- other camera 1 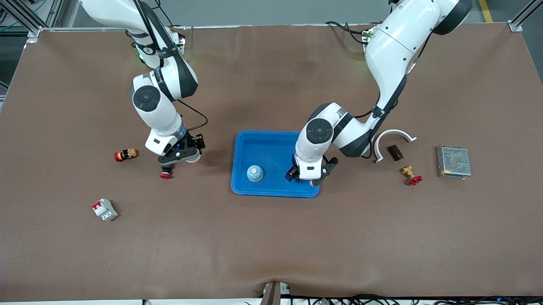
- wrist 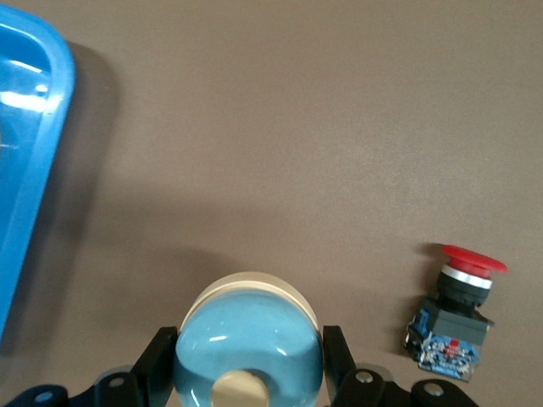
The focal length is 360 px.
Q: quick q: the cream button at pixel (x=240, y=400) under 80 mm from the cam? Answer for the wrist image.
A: Nope
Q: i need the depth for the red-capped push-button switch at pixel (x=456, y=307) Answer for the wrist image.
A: Roughly 216 mm
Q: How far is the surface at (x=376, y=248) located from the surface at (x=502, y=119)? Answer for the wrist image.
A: Roughly 121 mm
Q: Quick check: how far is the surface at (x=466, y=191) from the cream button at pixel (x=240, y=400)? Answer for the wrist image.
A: Roughly 202 mm
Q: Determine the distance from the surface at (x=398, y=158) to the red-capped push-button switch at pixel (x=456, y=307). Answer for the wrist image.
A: Roughly 101 mm
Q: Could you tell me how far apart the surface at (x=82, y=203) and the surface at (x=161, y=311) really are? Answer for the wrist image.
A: Roughly 92 mm
